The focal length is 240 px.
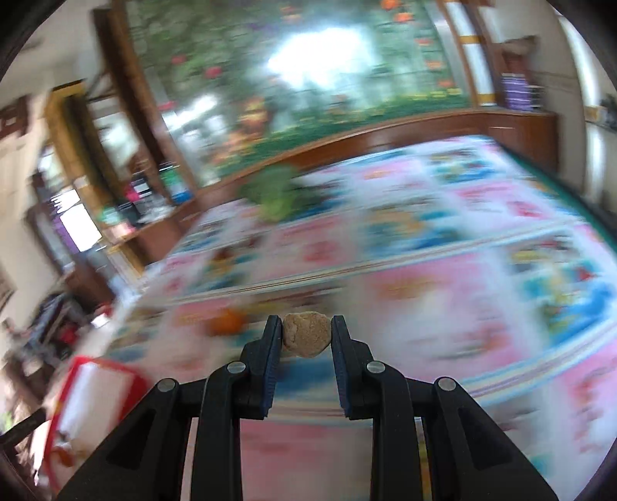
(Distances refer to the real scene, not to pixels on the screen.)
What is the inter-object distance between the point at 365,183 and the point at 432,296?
288 mm

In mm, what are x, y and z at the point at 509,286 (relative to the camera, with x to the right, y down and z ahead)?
(179, 23, 151)

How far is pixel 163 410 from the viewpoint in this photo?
51 millimetres

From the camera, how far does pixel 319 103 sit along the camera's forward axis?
3.424 ft

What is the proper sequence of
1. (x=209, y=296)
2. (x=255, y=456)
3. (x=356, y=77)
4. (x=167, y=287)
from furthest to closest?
(x=356, y=77) → (x=167, y=287) → (x=209, y=296) → (x=255, y=456)

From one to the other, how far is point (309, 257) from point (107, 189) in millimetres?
2175

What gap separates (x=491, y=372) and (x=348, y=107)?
127.6 cm

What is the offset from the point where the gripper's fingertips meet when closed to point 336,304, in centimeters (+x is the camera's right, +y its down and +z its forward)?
(2.8, 0.5, 9.4)

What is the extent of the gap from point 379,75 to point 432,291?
48.97 inches

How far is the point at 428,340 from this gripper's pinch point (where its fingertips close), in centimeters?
9.9

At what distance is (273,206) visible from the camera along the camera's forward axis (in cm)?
40.9

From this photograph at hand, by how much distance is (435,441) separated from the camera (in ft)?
0.16

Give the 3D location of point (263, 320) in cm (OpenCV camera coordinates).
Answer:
(-4.5, 6.3, 24.4)

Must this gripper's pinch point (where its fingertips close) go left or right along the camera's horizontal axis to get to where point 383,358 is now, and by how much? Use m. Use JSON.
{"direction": "right", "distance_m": 0.057}

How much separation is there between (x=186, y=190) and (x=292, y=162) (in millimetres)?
716

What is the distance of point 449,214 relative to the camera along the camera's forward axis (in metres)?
0.26

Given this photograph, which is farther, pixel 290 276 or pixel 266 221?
pixel 266 221

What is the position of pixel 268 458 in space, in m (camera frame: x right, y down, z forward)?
(-0.027, 0.141, 0.124)

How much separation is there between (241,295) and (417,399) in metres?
0.26

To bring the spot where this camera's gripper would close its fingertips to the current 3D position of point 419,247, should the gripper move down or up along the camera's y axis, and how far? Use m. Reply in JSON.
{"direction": "up", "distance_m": 0.051}

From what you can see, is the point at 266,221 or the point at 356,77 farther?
the point at 356,77

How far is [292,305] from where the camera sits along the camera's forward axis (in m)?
0.25

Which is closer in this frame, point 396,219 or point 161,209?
point 396,219

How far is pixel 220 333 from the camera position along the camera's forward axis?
25.0cm

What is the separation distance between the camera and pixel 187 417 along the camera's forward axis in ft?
0.20

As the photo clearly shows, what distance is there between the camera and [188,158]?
127.9 centimetres

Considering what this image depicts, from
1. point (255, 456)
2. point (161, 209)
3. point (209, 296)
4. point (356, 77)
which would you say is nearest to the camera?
point (255, 456)
